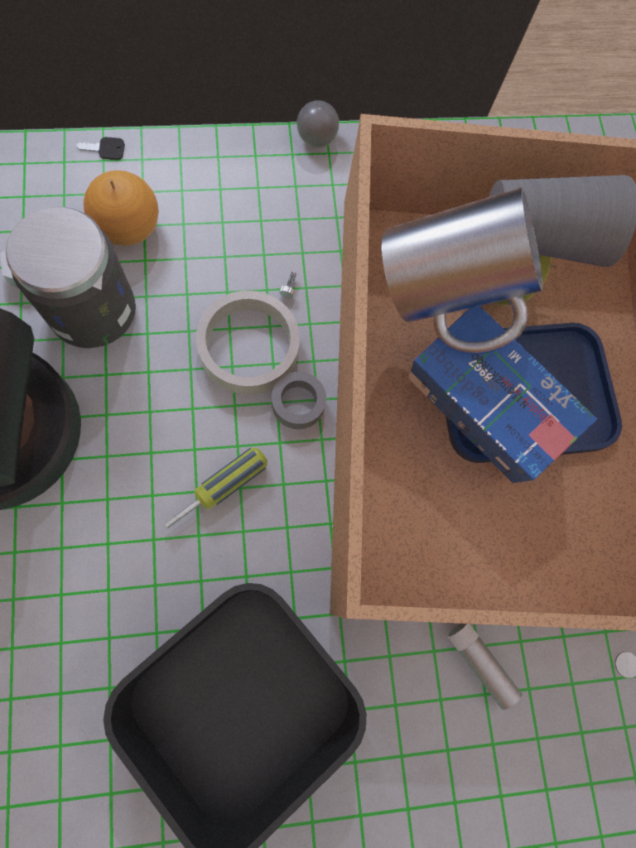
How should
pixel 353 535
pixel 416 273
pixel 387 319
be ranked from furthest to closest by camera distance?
pixel 387 319
pixel 416 273
pixel 353 535

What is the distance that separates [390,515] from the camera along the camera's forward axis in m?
0.554

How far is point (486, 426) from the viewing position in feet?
1.623

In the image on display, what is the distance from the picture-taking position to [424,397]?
586 millimetres

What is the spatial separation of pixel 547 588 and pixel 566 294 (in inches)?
11.26

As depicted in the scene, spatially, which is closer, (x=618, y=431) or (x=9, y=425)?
(x=9, y=425)

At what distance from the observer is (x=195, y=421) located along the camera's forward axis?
56.6 centimetres

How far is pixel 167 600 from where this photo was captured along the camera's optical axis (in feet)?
1.719

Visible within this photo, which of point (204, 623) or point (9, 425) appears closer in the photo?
point (9, 425)

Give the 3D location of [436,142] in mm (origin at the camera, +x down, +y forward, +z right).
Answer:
(-240, 539, 101)

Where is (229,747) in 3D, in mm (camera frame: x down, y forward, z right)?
(254, 495, -69)

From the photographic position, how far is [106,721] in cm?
43.3

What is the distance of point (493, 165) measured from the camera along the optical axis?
22.20 inches

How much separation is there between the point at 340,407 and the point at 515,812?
353 millimetres

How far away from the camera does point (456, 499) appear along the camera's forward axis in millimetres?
562

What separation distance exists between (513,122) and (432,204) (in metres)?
0.157

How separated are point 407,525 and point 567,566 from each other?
145 millimetres
